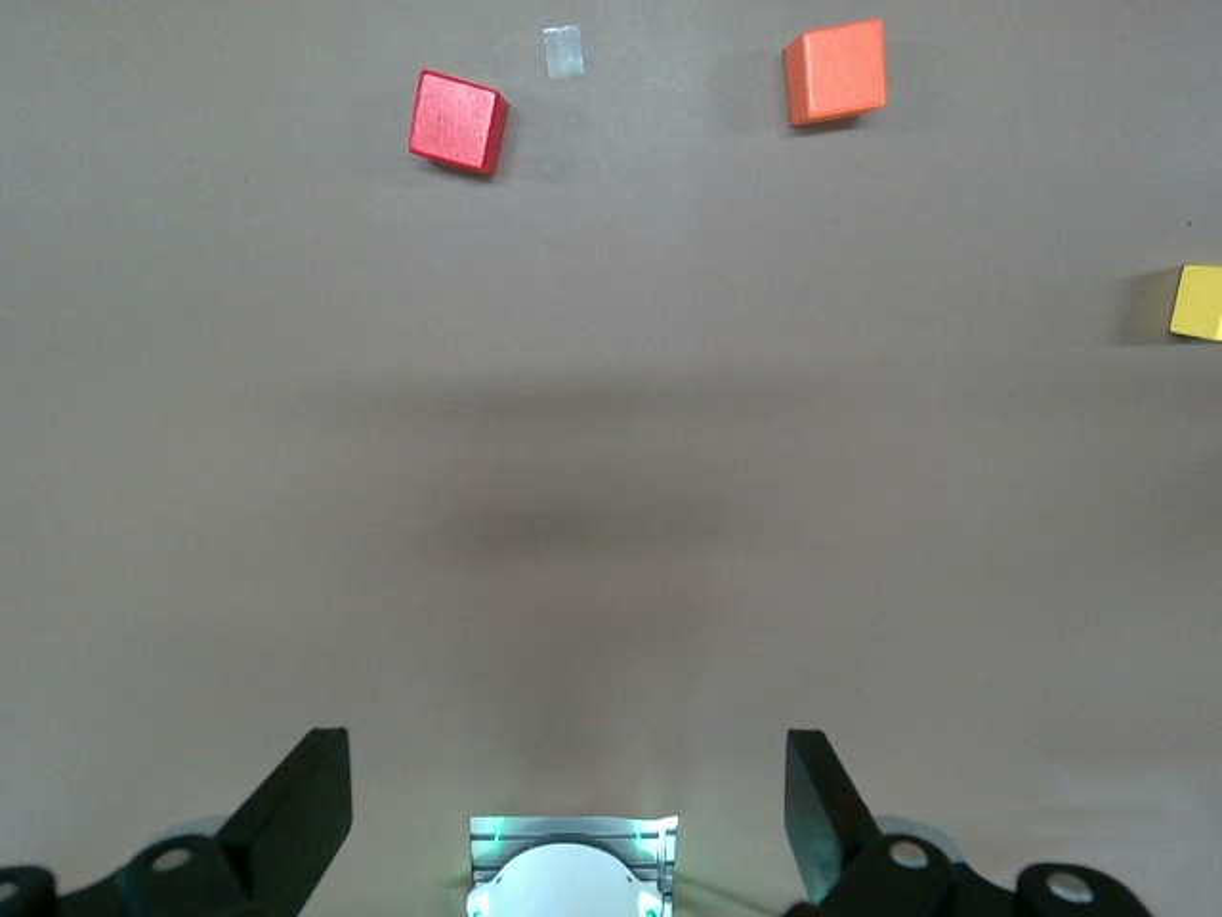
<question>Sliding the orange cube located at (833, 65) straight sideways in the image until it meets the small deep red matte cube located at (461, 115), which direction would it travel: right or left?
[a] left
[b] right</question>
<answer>[a] left</answer>
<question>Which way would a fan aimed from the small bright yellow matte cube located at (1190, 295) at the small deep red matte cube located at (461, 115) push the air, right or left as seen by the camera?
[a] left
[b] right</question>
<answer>[a] left</answer>
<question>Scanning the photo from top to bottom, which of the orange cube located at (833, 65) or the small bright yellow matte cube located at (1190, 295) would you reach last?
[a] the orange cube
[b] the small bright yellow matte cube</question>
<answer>[b] the small bright yellow matte cube</answer>
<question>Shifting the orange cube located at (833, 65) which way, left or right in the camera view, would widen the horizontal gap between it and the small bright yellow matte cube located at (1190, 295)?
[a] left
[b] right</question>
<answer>[a] left</answer>
